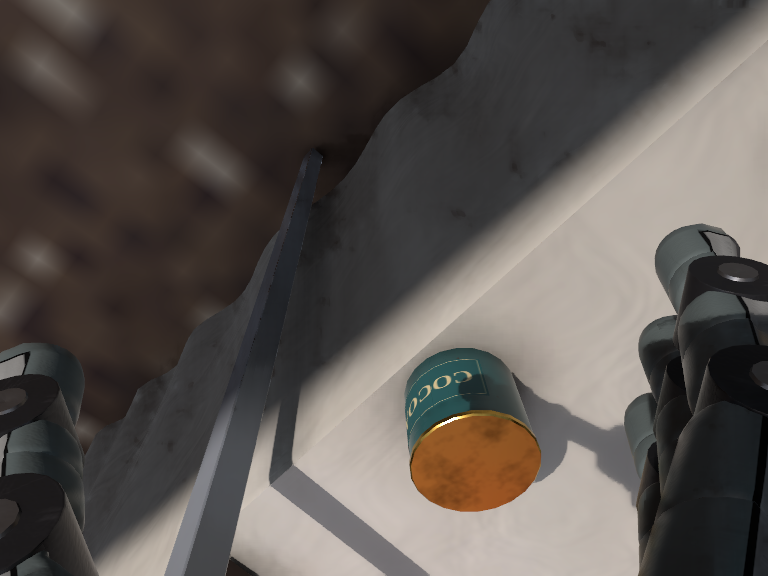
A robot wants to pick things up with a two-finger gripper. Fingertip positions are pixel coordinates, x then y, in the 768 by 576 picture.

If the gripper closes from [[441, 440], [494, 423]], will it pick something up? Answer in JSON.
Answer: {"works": false, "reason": "too_narrow"}

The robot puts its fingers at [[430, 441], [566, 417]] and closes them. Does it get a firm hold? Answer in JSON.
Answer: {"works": false, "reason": "finger_hits_object"}

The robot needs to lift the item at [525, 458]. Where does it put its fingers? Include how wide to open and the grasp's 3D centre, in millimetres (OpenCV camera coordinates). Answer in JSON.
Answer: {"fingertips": [[401, 445], [536, 418]], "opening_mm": 90, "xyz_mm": [56, 95, 394]}

